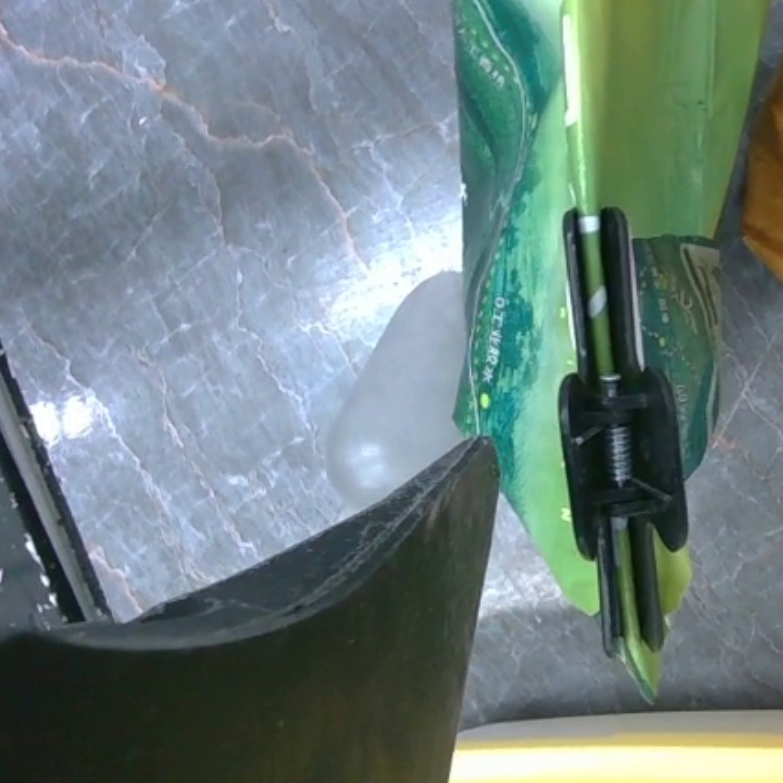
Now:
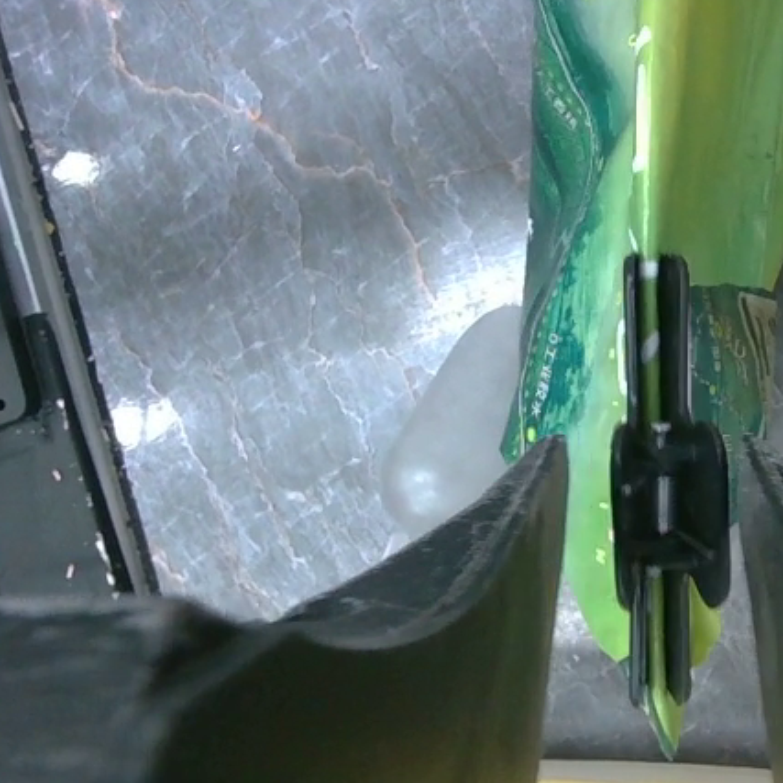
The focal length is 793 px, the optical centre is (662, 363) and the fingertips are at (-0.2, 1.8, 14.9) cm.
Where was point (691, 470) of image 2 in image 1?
[642, 418]
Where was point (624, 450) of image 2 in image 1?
[573, 403]
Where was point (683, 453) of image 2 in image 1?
[634, 402]
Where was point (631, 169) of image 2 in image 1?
[564, 124]
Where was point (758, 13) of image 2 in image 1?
out of view
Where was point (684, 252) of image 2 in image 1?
[623, 204]
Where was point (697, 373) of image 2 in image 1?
[645, 325]
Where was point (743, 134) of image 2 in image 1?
[674, 82]
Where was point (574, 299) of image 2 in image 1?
[519, 261]
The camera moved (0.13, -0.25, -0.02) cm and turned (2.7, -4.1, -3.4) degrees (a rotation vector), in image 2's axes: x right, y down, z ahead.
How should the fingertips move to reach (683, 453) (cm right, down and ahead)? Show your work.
Match in image 1: (634, 402)
Lens distortion: small
With the camera's turn undone = (634, 402) rotated by (-2.7, 4.1, 3.4) degrees = (687, 440)
Shift in y = 440 - 453 = -13 px
Pixels from centre = 440 - 363 = 77 px
Depth = (focal length · move down - pixels from centre · move ahead) / shift = (793 · (-0.25) - 77 · (-0.02)) / (-13) = (-198.25 - (-1.54)) / (-13) = -196.71 / (-13) = 15.1 cm
Right of the camera = (x - centre x) · depth / focal length = (683 - 662) · 15.1 / 793 = 0.4 cm
Down from the camera = (y - centre y) · depth / focal length = (453 - 363) · 15.1 / 793 = 1.7 cm
Offset = (right, down, depth) - fingertips = (0.4, 1.7, 15.1) - (-0.2, 1.8, 14.9) = (0.6, -0.1, 0.2) cm
Would the fingertips close on that exact spot? yes
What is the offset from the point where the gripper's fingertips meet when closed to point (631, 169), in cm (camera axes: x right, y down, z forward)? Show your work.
Match in image 1: (564, 124)
Lens distortion: small
With the camera's turn undone = (564, 124) rotated by (-2.7, 4.1, 3.4) degrees = (635, 162)
Shift in y = 162 - 169 = -7 px, too small to triangulate
Depth by eye ≈ 17.4 cm
Right of the camera = (x - centre x) · depth / focal length = (631 - 662) · 17.4 / 793 = -0.7 cm
Down from the camera = (y - centre y) · depth / focal length = (169 - 363) · 17.4 / 793 = -4.3 cm
Offset = (right, down, depth) - fingertips = (-0.7, -4.3, 17.4) - (-0.2, 1.8, 14.9) = (-0.5, -6.1, 2.5) cm
Would the fingertips close on that exact spot? no
